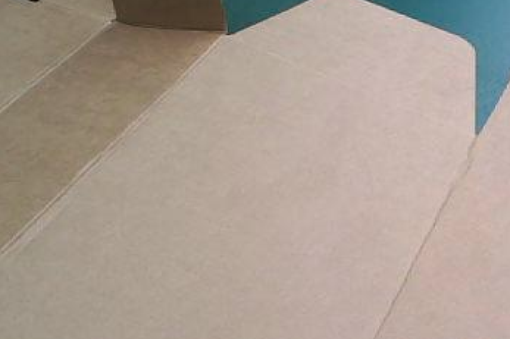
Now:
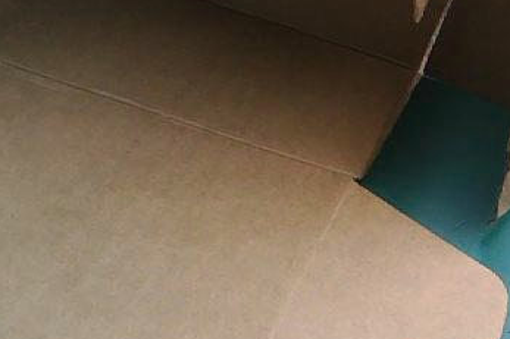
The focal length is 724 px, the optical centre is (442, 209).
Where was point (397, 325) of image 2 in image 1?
out of view
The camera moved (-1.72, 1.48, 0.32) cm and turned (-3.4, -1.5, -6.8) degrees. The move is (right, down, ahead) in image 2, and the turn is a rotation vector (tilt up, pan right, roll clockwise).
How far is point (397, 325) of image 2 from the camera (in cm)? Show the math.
Match in image 1: out of view, so can't triangulate
Estimated depth ≈ 33.8 cm
